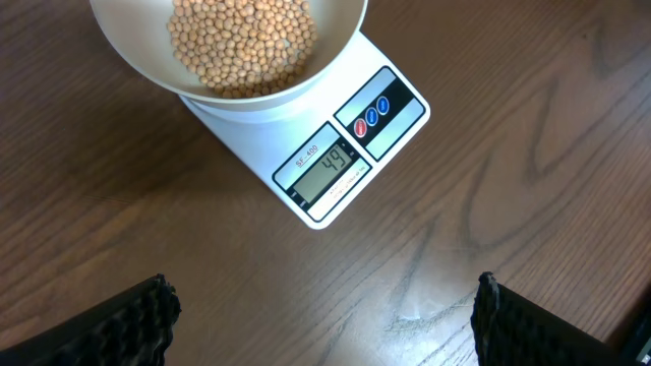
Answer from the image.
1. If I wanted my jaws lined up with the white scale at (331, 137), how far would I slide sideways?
0.3 cm to the right
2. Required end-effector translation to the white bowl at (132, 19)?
13.0 cm to the left, 7.4 cm up, 17.2 cm forward
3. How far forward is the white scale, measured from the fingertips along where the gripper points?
Approx. 19.4 cm
